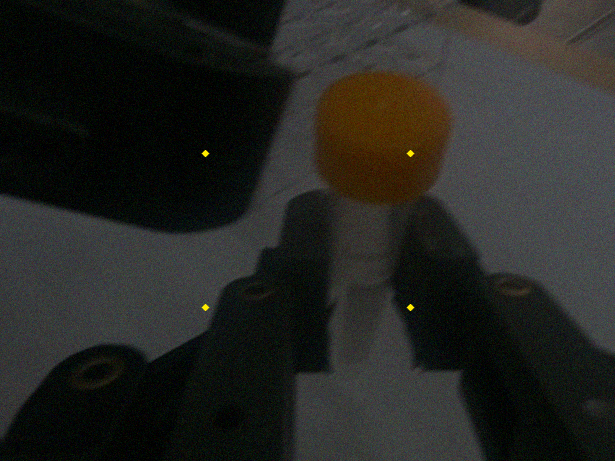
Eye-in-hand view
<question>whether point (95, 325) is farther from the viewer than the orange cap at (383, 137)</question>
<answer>Yes.</answer>
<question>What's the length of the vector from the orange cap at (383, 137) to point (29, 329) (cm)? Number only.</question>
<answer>19.9</answer>
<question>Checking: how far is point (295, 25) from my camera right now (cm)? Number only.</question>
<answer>22.1</answer>
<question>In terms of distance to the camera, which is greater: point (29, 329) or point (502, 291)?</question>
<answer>point (29, 329)</answer>
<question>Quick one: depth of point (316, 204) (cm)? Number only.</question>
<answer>8.8</answer>
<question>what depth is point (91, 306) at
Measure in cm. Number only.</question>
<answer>19.6</answer>
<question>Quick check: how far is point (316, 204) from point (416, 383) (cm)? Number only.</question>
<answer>11.4</answer>
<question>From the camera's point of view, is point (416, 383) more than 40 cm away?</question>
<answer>No.</answer>
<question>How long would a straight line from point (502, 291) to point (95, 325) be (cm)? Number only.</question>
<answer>17.8</answer>
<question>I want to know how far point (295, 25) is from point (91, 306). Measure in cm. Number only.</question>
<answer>17.2</answer>
